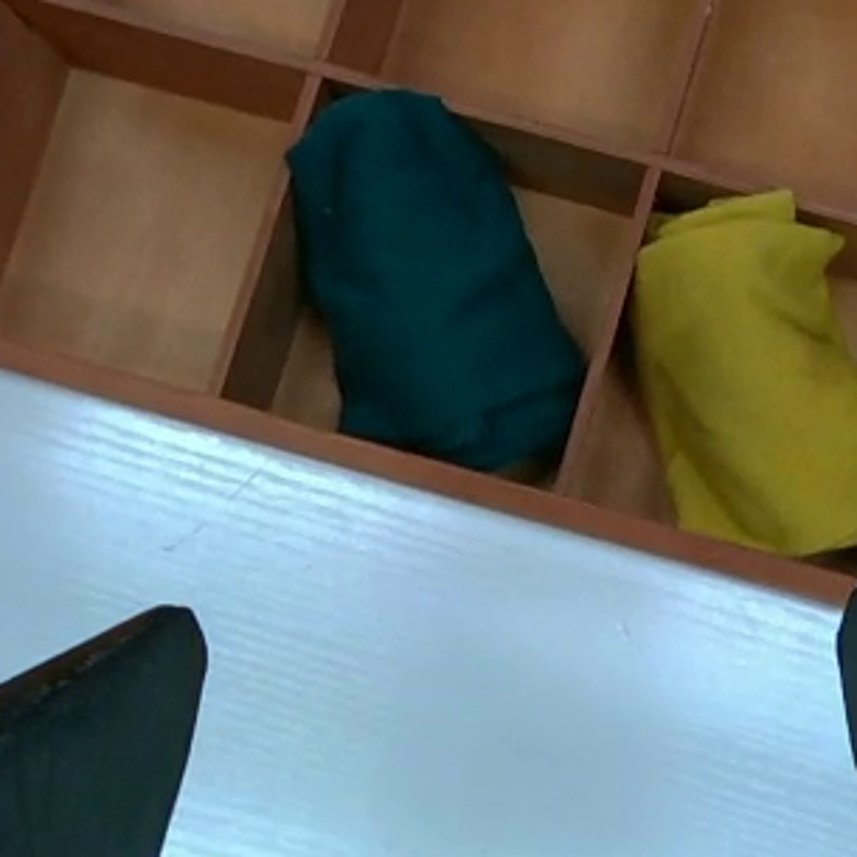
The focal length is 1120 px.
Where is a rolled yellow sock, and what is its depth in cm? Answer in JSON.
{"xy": [762, 377], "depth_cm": 25.0}
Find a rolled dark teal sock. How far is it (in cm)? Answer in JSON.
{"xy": [434, 279], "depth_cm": 25.2}
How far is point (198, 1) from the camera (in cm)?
31.0
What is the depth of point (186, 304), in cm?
30.4
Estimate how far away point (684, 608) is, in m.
0.299
